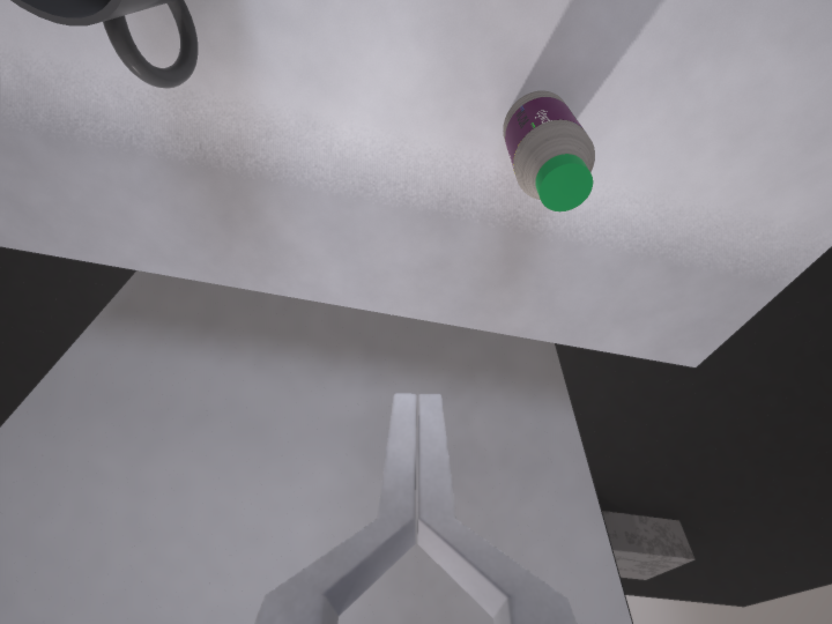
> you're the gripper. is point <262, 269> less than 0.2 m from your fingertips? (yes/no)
no
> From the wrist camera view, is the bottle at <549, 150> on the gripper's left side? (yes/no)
no
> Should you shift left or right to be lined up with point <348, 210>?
left
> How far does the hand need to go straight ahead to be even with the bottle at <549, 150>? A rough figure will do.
0.18 m
